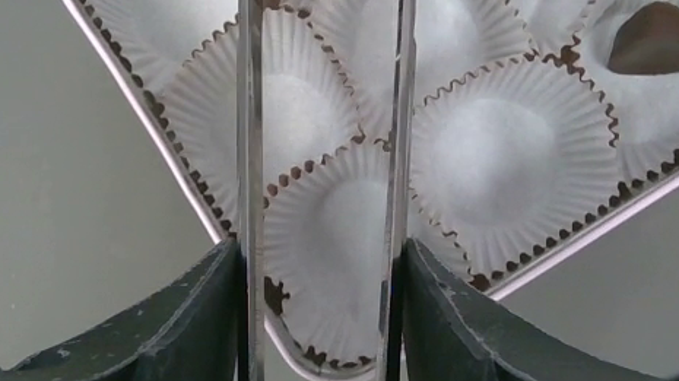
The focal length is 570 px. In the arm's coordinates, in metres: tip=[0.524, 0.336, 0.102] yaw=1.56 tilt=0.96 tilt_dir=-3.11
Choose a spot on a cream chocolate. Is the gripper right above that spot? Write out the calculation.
Cream chocolate: at (659, 41)
Where the gripper would land: (332, 244)
Error right in the image: about 0.109 m
Error up in the image: about 0.069 m
Image right, in the arm's axes = (cos(yaw), sin(yaw)) = (cos(1.56), sin(1.56)) = (0.011, 1.000)
Image up, in the arm's axes = (-sin(yaw), cos(yaw)) = (-1.000, 0.011)
Move = error right * image right + error up * image up = 0.109 * (0.011, 1.000) + 0.069 * (-1.000, 0.011) = (-0.068, 0.110) m
New position = tip + move = (0.524, 0.336) + (-0.068, 0.110) = (0.456, 0.446) m
Length of the move = sqrt((-0.068)^2 + 0.110^2) = 0.129 m
Lined up (within 0.02 m)? 0.129 >= 0.02, so no
